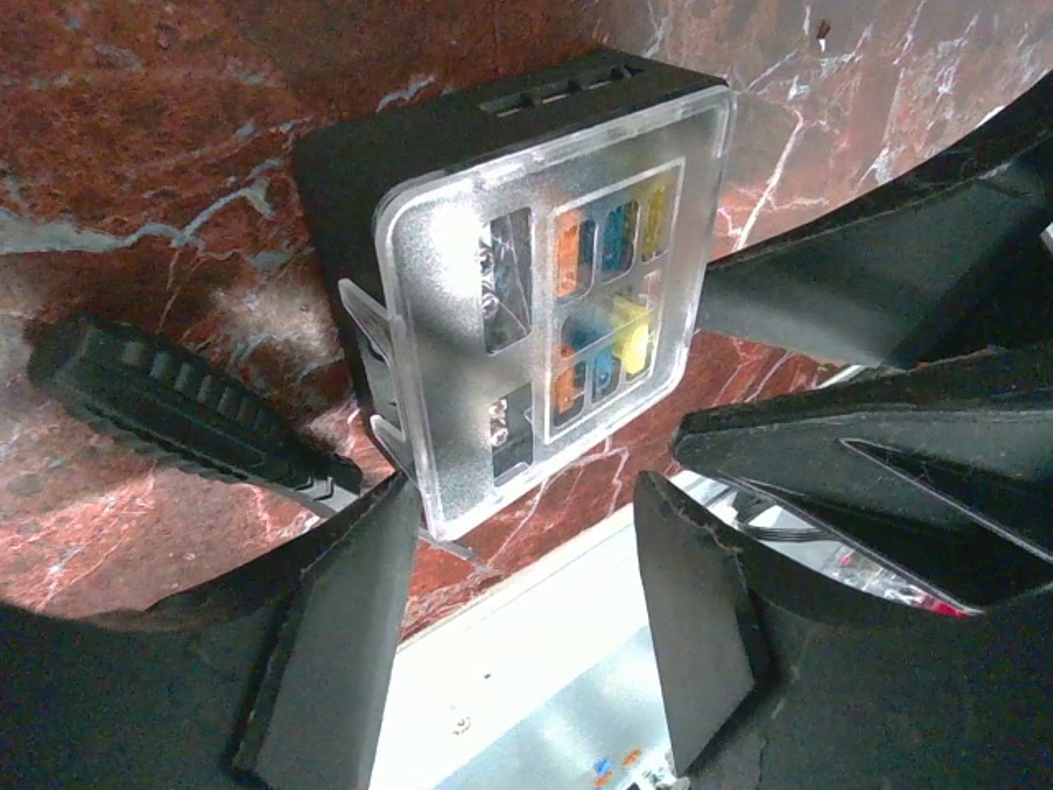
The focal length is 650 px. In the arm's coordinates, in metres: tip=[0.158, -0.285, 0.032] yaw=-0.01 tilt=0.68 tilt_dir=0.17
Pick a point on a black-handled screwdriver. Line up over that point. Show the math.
Black-handled screwdriver: at (165, 412)
Going straight down, the gripper lands at: (501, 475)
Offset right in the picture ≈ -0.055 m
Offset up in the picture ≈ 0.037 m
Picture right, in the arm's axes = (cos(yaw), sin(yaw)) = (cos(-0.01), sin(-0.01)) = (1.000, -0.010)
Picture up, in the arm's axes = (-sin(yaw), cos(yaw)) = (0.010, 1.000)
Move = offset right × picture right + offset up × picture up = -0.055 × (1.000, -0.010) + 0.037 × (0.010, 1.000) = (-0.055, 0.038) m
New position = tip + move = (0.158, -0.285) + (-0.055, 0.038) = (0.103, -0.247) m
Length of the move = √((-0.055)² + 0.038²) = 0.067 m
Lined up to begin with (within 0.02 m)? 0.067 ≥ 0.02, so no
